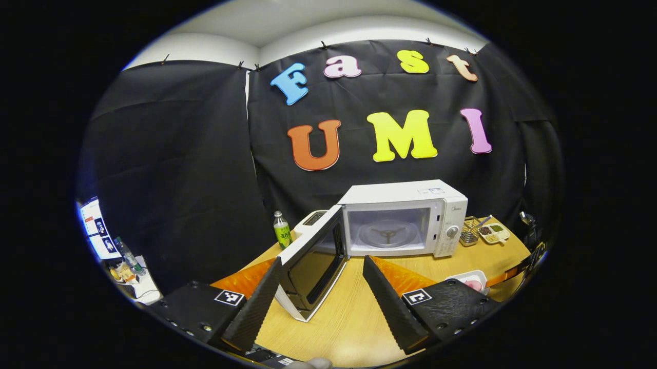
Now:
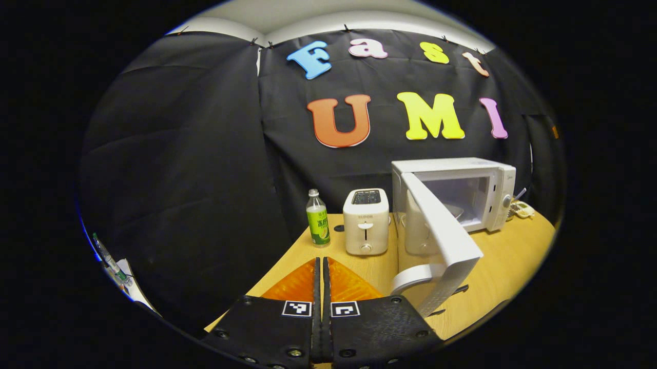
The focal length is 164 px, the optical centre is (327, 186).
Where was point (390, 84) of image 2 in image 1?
[361, 106]
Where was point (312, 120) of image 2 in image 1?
[291, 146]
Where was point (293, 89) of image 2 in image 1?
[276, 116]
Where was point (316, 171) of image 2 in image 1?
[296, 191]
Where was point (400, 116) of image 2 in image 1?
[369, 138]
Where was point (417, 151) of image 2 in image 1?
[383, 172]
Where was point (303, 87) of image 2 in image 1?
[284, 113]
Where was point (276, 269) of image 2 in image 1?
[251, 265]
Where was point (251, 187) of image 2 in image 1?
[243, 202]
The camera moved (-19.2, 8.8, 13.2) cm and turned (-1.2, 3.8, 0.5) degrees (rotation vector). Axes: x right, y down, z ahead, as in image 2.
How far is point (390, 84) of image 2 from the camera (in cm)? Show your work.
Match in image 1: (361, 106)
Lens distortion: too large to triangulate
Estimated depth ~ 63.8 cm
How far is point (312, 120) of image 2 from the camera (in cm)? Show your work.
Match in image 1: (291, 146)
Lens distortion: too large to triangulate
Estimated depth ~ 73.9 cm
